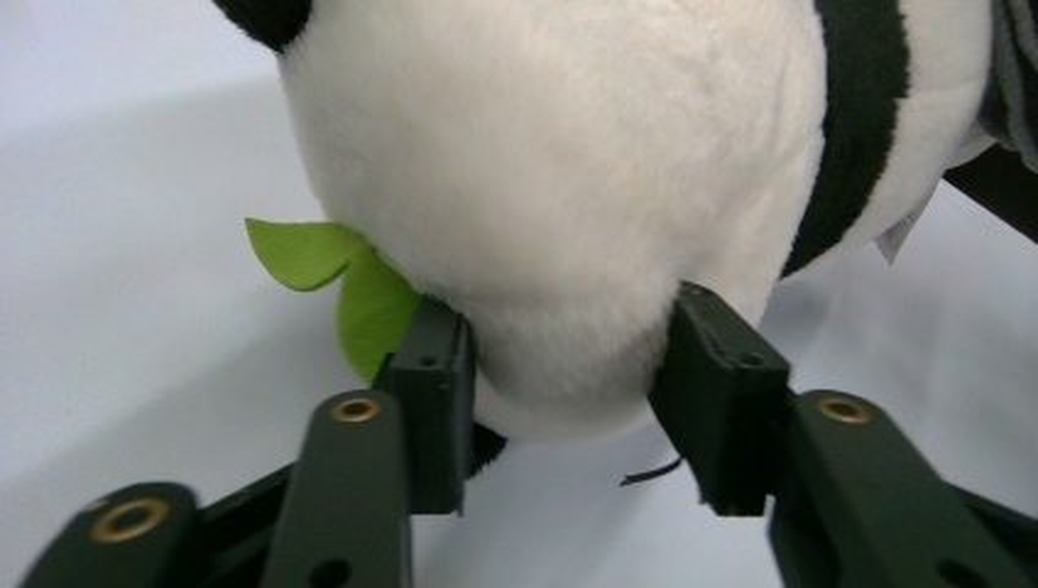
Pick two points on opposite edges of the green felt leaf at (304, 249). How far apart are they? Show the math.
Actual size ≈ 1.2 cm
Endpoints: (302, 290), (306, 224)
Size in pixels = √((306 - 302)² + (290 - 224)²) = 66 px
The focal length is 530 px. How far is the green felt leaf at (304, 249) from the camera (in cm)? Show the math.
Distance from the camera = focal length × actual size / size in pixels = 530 × 1.2 / 66 = 9.6 cm
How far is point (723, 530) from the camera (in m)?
0.165
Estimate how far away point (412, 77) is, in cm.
7.1
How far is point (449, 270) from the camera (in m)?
0.085
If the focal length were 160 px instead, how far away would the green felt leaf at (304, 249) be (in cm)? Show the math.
Distance from the camera = focal length × actual size / size in pixels = 160 × 1.2 / 66 = 2.9 cm
